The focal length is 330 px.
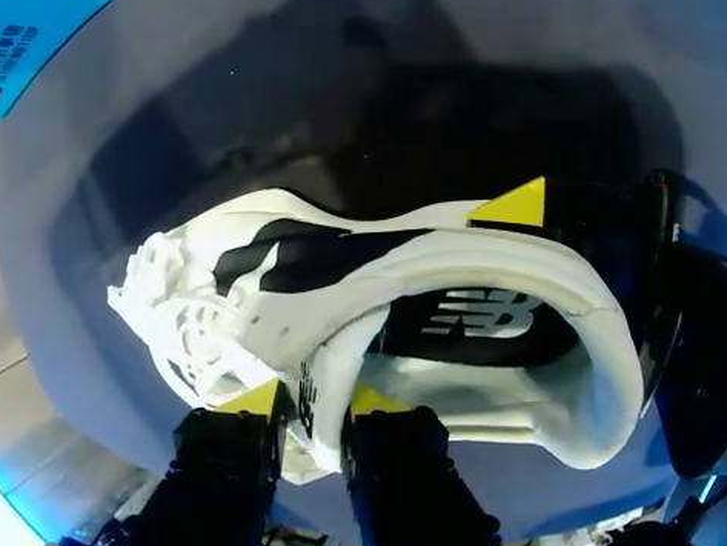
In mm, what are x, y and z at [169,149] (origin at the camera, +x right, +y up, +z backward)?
(-138, 89, -192)

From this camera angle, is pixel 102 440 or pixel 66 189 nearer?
pixel 66 189

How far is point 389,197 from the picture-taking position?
178mm

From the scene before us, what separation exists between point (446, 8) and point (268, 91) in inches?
4.69

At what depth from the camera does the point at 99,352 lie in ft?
0.983

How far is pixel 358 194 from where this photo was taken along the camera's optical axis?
0.592 ft

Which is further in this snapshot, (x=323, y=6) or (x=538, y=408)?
(x=323, y=6)

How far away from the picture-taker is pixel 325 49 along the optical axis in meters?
0.154

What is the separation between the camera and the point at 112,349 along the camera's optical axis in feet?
0.939

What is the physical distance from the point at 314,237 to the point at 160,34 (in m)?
0.215

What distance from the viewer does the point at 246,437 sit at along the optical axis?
7.2 cm

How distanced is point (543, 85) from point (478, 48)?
4.1cm

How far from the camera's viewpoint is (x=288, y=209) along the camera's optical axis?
0.175 m

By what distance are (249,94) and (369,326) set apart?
16.5cm

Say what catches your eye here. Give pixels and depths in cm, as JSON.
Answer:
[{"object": "insole", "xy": [477, 340], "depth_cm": 14.9}]

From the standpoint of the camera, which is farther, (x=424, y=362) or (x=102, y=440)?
(x=102, y=440)

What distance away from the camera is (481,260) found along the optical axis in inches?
3.87

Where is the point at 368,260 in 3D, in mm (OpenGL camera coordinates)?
(2, 4, -105)
